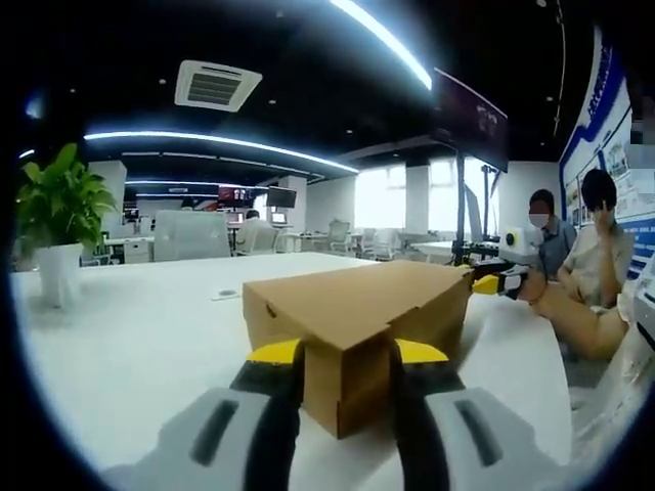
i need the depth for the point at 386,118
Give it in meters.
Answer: I'd estimate 2.904 m.
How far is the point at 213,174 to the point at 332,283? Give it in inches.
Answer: Close to 229.9 in.
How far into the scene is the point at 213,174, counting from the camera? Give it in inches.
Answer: The depth is 180.7 in.
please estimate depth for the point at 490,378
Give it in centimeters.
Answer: 16.6 cm.
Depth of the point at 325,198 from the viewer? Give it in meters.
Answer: I'd estimate 5.655 m.
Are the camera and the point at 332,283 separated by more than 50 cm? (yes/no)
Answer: no
